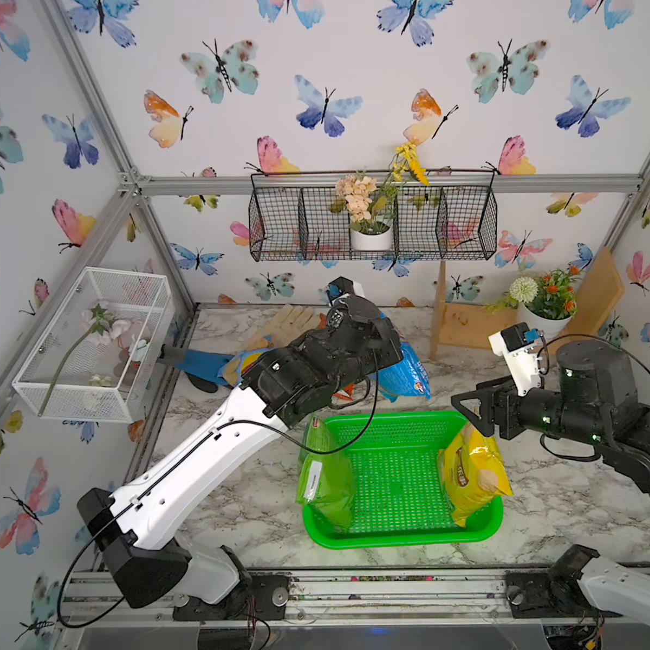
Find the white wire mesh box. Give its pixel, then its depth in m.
(99, 361), 0.727 m
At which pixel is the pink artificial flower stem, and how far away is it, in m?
(102, 328), 0.758 m
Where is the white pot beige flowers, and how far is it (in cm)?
(368, 232), 93.3 cm
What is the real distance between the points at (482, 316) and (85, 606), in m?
1.053
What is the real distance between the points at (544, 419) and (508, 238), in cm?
70.8
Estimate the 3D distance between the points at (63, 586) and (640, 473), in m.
0.568
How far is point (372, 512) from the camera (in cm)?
85.3
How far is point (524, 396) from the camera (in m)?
0.538
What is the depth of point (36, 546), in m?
0.701
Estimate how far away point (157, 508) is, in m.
0.398
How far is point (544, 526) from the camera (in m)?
0.840
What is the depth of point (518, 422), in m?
0.547
